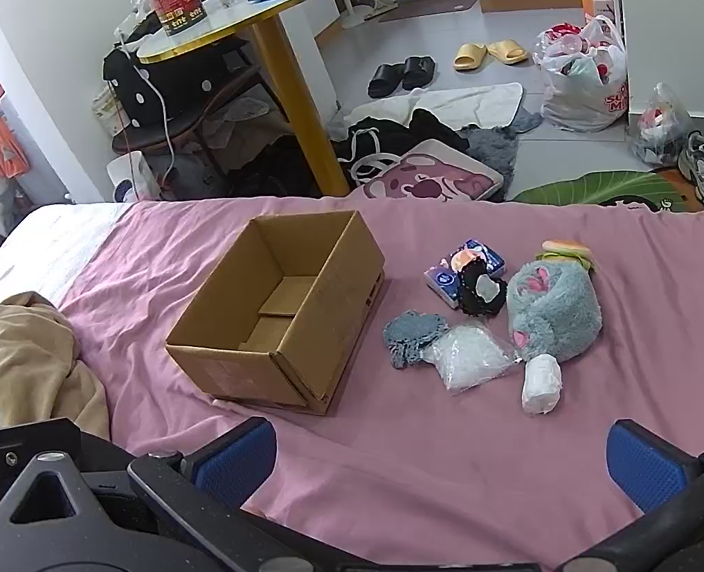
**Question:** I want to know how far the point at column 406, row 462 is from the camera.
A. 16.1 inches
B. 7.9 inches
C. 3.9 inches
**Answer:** A

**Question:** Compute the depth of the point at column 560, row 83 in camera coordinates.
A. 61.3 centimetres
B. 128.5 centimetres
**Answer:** B

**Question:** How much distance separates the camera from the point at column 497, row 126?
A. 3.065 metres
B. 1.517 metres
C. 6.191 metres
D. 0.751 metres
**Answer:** B

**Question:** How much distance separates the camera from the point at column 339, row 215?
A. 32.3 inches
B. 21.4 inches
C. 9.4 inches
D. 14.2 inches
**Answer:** B

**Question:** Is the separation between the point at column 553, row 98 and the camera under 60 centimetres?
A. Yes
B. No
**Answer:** B

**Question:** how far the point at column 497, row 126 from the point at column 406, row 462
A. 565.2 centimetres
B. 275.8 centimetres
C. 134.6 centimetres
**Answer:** C

